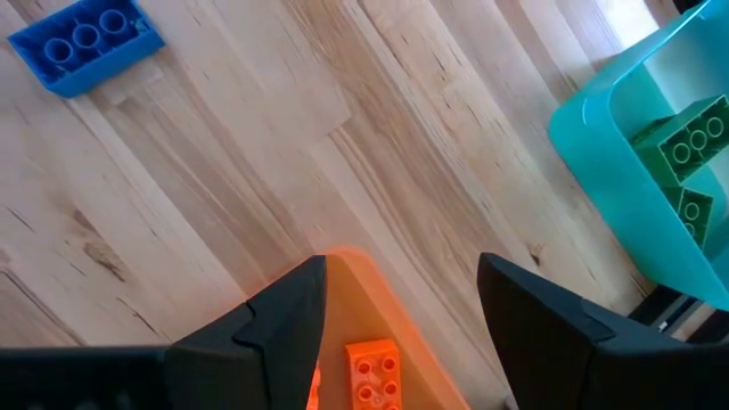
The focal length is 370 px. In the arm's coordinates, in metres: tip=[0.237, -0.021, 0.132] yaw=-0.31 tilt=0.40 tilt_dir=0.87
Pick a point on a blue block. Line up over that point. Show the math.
Blue block: pixel (76, 47)
Spot straight below the gripper: (353, 234)
Error right in the picture ~ -0.157 m
Error up in the picture ~ 0.107 m
Picture right, in the arm's axes = (cos(yaw), sin(yaw)) = (cos(-0.31), sin(-0.31)) = (0.952, -0.305)
Picture up, in the arm's axes = (-sin(yaw), cos(yaw)) = (0.305, 0.952)
Move = error right * picture right + error up * picture up = -0.157 * (0.952, -0.305) + 0.107 * (0.305, 0.952) = (-0.117, 0.150) m
Goal = tip + move = (0.237, -0.021) + (-0.117, 0.150) = (0.120, 0.129) m
Distance to move = sqrt((-0.117)**2 + 0.150**2) = 0.190 m
Lined up before the move (within 0.02 m)? 0.190 >= 0.02, so no
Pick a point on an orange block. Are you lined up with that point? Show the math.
Orange block: pixel (373, 357)
Spot straight below the gripper: (353, 234)
Error right in the picture ~ 0.010 m
Error up in the picture ~ -0.077 m
Picture right, in the arm's axes = (cos(yaw), sin(yaw)) = (cos(-0.31), sin(-0.31)) = (0.952, -0.305)
Picture up, in the arm's axes = (-sin(yaw), cos(yaw)) = (0.305, 0.952)
Move = error right * picture right + error up * picture up = 0.010 * (0.952, -0.305) + (-0.077) * (0.305, 0.952) = (-0.014, -0.076) m
Goal = tip + move = (0.237, -0.021) + (-0.014, -0.076) = (0.223, -0.097) m
Distance to move = sqrt((-0.014)**2 + (-0.076)**2) = 0.077 m
Lined up (within 0.02 m)? 0.077 >= 0.02, so no
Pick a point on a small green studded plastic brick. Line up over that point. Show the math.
Small green studded plastic brick: pixel (685, 138)
Spot straight below the gripper: (353, 234)
Error right in the picture ~ 0.220 m
Error up in the picture ~ 0.065 m
Picture right, in the arm's axes = (cos(yaw), sin(yaw)) = (cos(-0.31), sin(-0.31)) = (0.952, -0.305)
Picture up, in the arm's axes = (-sin(yaw), cos(yaw)) = (0.305, 0.952)
Move = error right * picture right + error up * picture up = 0.220 * (0.952, -0.305) + 0.065 * (0.305, 0.952) = (0.229, -0.005) m
Goal = tip + move = (0.237, -0.021) + (0.229, -0.005) = (0.466, -0.026) m
Distance to move = sqrt(0.229**2 + (-0.005)**2) = 0.229 m
Lined up before the move (within 0.02 m)? 0.229 >= 0.02, so no
